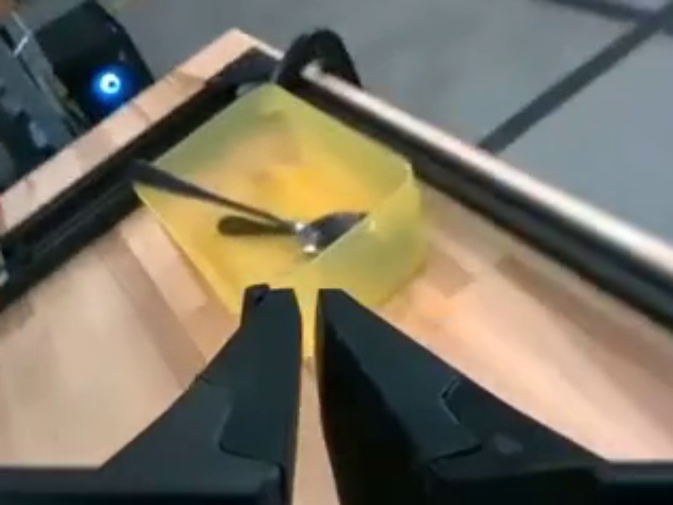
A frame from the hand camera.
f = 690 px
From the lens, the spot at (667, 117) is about 1594 mm away.
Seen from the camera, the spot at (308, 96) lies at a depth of 583 mm.
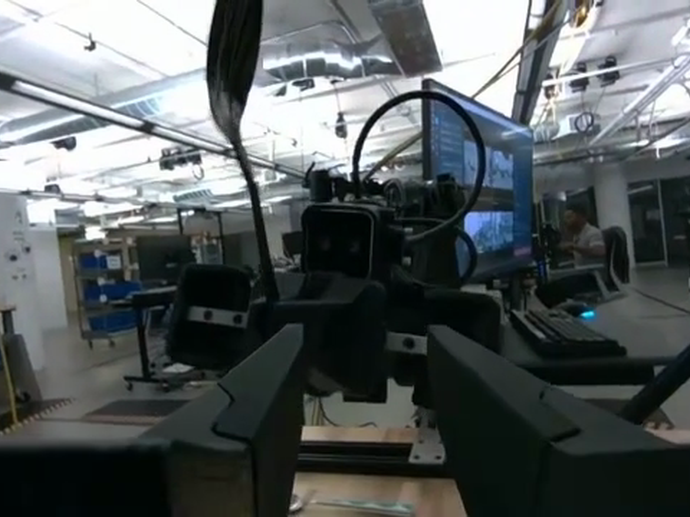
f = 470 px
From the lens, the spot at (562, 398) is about 71 mm away.
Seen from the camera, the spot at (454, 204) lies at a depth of 551 mm.
